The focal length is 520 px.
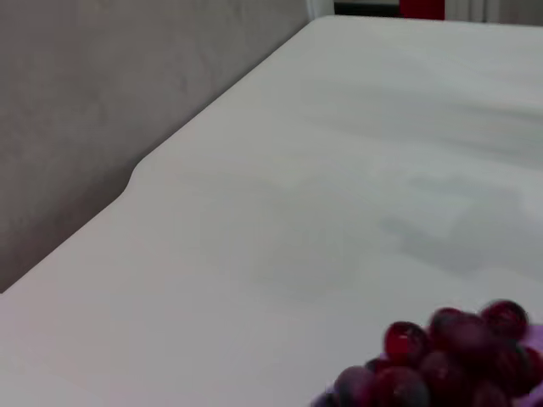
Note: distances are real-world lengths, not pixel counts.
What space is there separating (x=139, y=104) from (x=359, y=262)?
0.305 m

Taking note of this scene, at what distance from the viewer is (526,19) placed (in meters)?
1.328

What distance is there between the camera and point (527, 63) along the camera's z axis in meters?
0.563

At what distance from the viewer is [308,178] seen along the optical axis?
19.52 inches

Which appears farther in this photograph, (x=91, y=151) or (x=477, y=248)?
(x=91, y=151)

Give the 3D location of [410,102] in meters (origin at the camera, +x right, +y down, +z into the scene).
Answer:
(0.154, -0.111, 0.555)

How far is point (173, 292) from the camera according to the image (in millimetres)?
422

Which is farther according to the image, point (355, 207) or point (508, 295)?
point (355, 207)

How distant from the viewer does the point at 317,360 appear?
1.136ft

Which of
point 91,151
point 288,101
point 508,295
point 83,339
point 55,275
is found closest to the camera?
point 508,295

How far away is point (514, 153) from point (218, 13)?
0.369 meters

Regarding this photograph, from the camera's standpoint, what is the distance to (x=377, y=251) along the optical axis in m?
0.408

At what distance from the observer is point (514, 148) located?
0.464 metres

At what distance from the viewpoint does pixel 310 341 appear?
35.9 cm

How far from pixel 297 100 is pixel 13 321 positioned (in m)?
0.376

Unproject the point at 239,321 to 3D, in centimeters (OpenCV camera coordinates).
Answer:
(-1.9, 8.6, 38.5)

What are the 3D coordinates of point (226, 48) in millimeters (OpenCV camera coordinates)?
(-50, -197, 649)

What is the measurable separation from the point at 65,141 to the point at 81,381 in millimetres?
235

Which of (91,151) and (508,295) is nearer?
(508,295)

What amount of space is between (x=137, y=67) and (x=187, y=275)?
0.244 m

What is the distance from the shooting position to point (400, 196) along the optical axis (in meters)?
0.449

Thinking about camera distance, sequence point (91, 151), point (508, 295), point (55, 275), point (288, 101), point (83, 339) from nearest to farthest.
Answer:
point (508, 295) → point (83, 339) → point (55, 275) → point (91, 151) → point (288, 101)

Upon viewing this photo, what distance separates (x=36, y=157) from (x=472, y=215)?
38.5 cm
